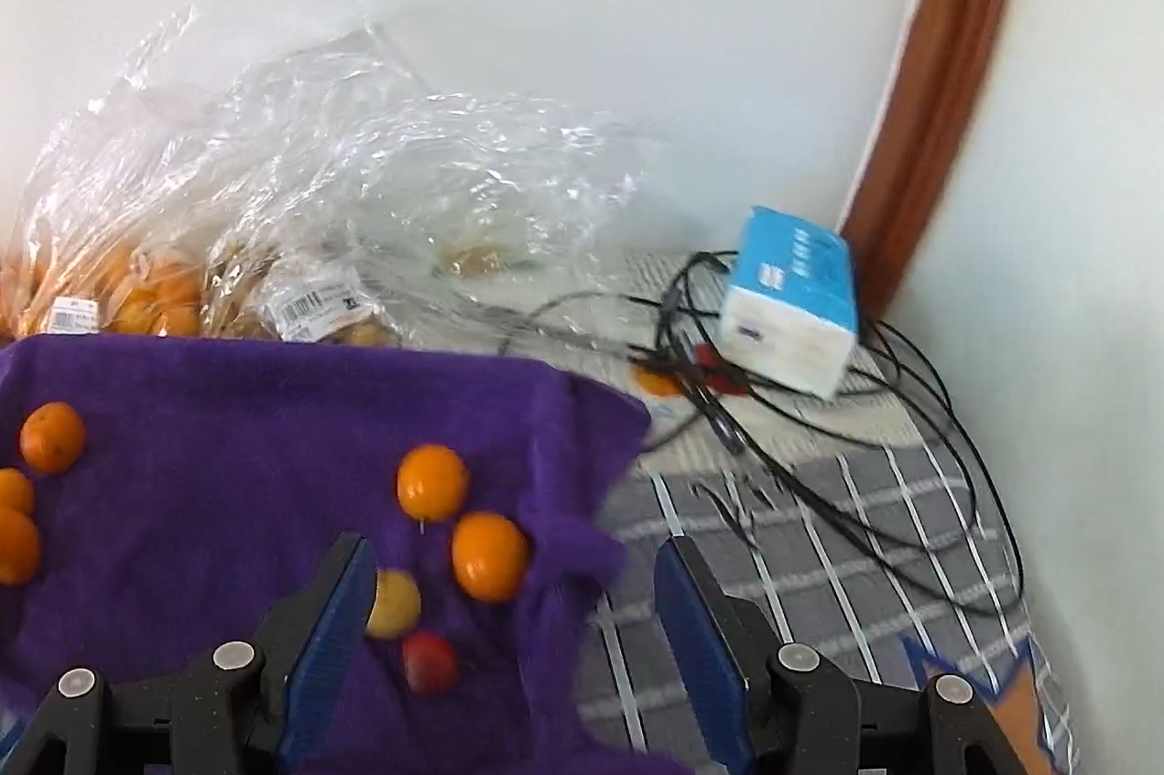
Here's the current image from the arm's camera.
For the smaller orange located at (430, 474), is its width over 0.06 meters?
No
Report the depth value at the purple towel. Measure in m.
Roughly 0.257 meters
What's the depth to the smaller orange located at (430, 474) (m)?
Roughly 0.238 meters
